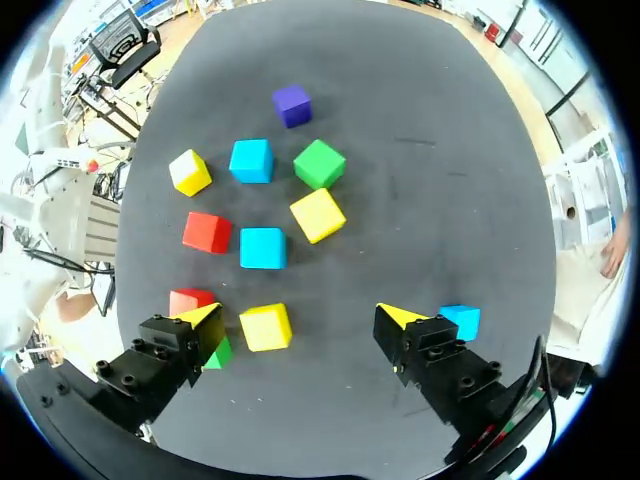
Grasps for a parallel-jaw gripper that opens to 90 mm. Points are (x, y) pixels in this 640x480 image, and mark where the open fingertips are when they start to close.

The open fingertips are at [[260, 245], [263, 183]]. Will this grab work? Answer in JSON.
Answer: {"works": false, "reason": "finger_hits_object"}

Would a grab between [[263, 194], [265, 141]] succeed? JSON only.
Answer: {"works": true}

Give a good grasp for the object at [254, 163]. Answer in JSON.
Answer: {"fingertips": [[221, 188], [289, 143]]}

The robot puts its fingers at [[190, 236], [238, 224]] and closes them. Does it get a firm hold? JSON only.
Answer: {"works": true}

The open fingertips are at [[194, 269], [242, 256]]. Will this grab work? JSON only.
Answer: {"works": false, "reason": "slips"}

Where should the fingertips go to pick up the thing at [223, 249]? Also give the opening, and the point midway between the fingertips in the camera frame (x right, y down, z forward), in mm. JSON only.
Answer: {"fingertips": [[207, 266], [217, 204]], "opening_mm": 57, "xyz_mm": [-86, 2, 178]}

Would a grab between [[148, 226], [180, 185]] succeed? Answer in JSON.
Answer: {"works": false, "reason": "finger_hits_object"}

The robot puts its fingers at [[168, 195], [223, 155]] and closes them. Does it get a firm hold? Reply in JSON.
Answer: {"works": true}

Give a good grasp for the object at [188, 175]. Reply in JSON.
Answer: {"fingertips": [[176, 190], [215, 162]]}

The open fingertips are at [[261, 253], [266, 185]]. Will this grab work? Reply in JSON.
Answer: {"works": false, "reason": "finger_hits_object"}

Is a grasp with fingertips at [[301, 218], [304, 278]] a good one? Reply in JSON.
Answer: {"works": false, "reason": "slips"}

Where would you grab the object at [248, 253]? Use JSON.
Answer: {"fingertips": [[238, 250], [299, 251]]}

